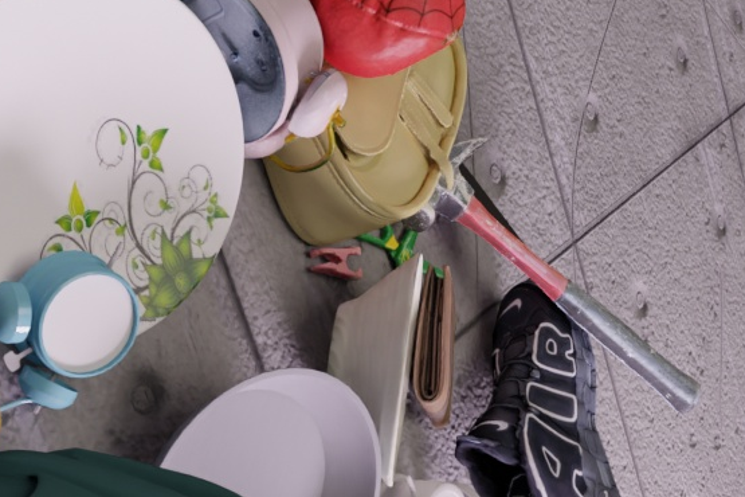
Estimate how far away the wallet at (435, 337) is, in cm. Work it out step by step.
Endpoints: (436, 267), (433, 426)
Actual size ≈ 13.3 cm
Size in pixels = √((436 − 433)² + (426 − 267)²) = 159 px
Focal length ≈ 1230 px
Distance from the camera = focal length × actual size ÷ size in pixels = 1230 × 13.3 ÷ 159 = 102.9 cm
